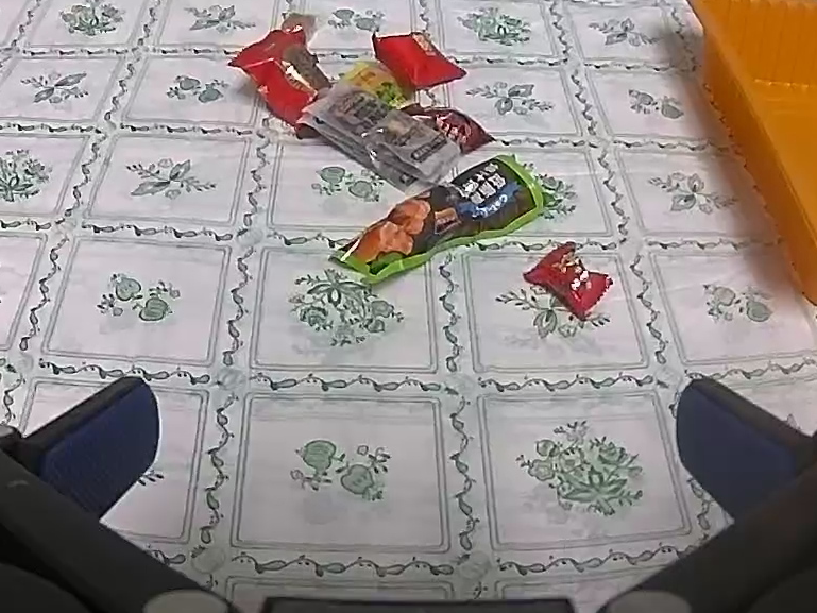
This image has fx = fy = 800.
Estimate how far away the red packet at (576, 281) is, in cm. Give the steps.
True size ≈ 3.6 cm
Endpoints: (543, 257), (600, 298)
Apparent size = √((600 − 543)² + (298 − 257)²) = 70 px
Depth = focal length × true size / apparent size = 800 × 3.6 / 70 = 41.1 cm
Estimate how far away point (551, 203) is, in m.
0.45
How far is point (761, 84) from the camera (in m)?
0.56
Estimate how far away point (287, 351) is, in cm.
36.1
